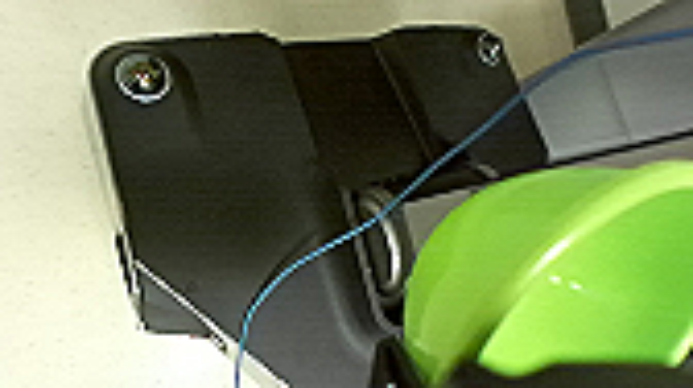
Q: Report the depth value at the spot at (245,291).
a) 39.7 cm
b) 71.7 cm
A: a
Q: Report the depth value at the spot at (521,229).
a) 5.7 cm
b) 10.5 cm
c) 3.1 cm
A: b
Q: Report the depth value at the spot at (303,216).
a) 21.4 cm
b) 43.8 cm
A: b
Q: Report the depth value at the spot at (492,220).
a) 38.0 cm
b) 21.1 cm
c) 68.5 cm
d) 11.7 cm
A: d
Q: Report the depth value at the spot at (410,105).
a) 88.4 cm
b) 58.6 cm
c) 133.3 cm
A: b
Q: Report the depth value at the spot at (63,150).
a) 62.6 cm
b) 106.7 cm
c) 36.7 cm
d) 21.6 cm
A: a
